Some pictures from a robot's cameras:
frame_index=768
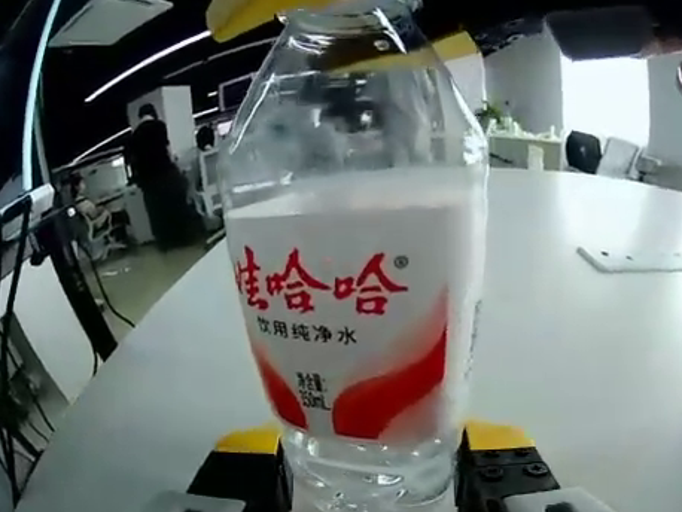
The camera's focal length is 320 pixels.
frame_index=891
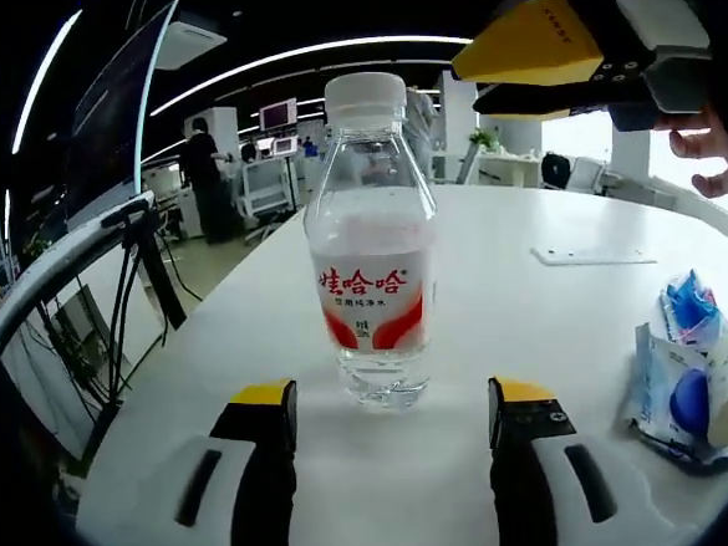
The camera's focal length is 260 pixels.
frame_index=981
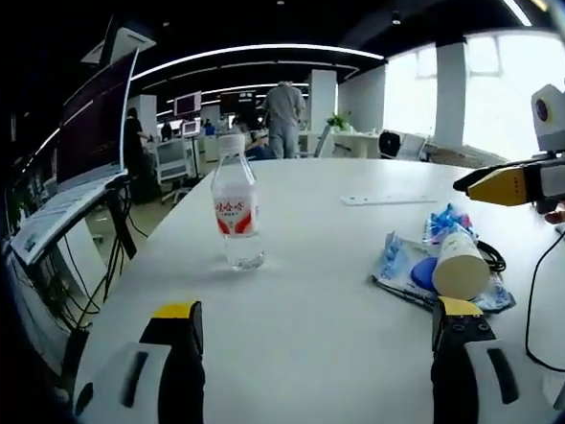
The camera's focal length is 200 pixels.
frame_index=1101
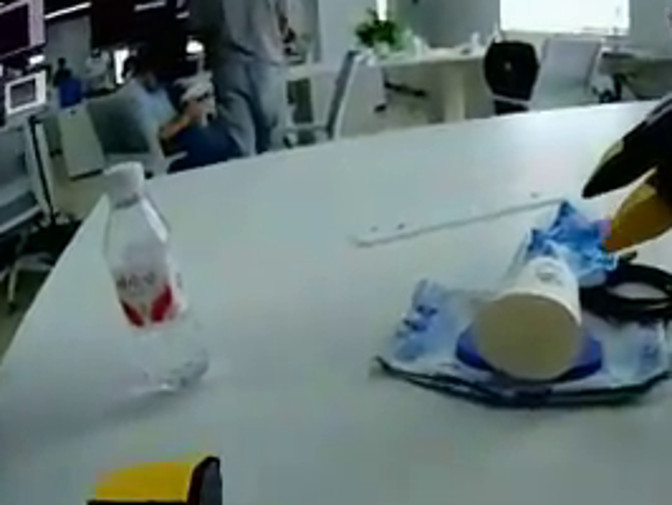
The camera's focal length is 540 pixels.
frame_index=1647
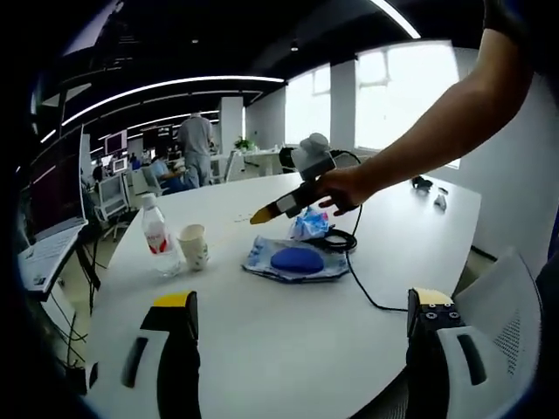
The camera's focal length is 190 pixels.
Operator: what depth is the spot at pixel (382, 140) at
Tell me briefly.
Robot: Depth: 245.3 cm.
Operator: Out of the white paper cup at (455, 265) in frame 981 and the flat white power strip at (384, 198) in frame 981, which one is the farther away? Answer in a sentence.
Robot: That's the flat white power strip.
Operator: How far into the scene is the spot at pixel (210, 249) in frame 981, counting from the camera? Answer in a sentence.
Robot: I'd say 32.3 cm.
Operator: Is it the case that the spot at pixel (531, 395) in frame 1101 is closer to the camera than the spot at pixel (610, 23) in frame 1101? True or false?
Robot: True
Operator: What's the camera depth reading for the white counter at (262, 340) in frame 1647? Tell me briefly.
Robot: Estimated at 21.2 cm.
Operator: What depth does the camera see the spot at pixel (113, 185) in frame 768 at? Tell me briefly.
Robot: Estimated at 336.0 cm.
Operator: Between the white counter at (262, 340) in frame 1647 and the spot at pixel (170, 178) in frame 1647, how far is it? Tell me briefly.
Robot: Around 240.3 cm, point to point.
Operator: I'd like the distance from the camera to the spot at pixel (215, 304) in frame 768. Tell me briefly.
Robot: Close to 26.7 cm.
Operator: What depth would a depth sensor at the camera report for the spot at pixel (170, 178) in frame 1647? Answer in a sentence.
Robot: The depth is 191.9 cm.
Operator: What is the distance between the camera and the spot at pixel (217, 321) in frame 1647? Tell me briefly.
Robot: Somewhere near 23.5 cm.
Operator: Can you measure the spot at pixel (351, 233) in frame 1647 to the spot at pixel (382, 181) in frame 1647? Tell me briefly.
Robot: 25.7 cm or so.
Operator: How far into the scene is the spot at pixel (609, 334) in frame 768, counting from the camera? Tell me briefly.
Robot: Around 15.4 cm.
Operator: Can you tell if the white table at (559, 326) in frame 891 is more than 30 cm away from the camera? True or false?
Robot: False
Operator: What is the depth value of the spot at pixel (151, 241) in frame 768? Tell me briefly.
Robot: About 334.9 cm from the camera.
